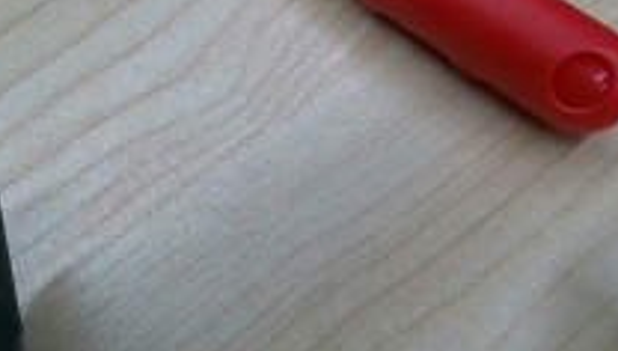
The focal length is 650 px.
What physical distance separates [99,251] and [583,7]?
9.6 cm

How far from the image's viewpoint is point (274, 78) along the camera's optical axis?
0.114 metres

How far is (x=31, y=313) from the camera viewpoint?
0.305 feet

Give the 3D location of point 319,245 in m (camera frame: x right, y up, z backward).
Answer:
(0.002, -0.011, -0.100)

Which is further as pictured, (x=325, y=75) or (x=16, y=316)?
(x=325, y=75)

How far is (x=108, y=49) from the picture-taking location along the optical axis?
0.379 feet

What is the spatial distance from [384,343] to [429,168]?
3.0 centimetres

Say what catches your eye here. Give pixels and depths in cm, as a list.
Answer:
- red-capped marker (482, 19): 10.3 cm

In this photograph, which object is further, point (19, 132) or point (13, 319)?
point (19, 132)

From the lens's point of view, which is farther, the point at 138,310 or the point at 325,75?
the point at 325,75

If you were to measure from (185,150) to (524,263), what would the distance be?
57 millimetres

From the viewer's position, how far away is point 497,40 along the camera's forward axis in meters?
0.102

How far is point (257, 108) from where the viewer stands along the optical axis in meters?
0.111

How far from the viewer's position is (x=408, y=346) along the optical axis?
0.305 ft

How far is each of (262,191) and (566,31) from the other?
0.170 feet

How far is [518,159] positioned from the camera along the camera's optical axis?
10.8cm

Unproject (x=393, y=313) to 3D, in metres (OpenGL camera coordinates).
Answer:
(0.013, -0.021, -0.095)

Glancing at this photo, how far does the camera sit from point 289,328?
9.3 centimetres
